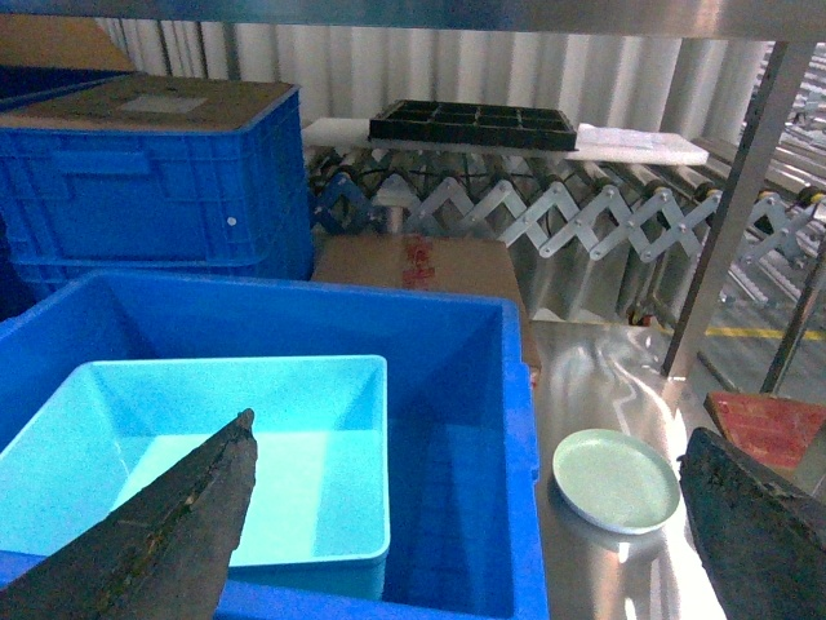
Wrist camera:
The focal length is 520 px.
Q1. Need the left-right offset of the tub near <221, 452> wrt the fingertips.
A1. Approximately 4.2 centimetres to the left.

